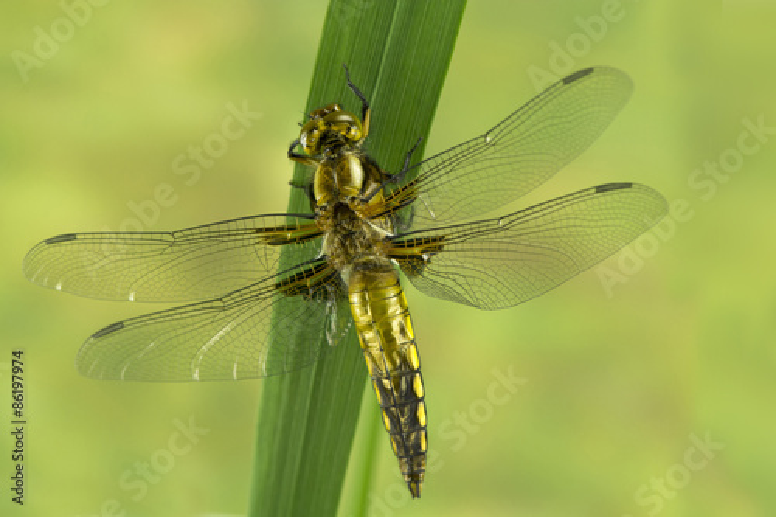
The overall length of the dragonfly at pixel x=359, y=253 works out to seven centimetres.
Measured from the camera, the dragonfly at pixel x=359, y=253 is ten centimetres away.
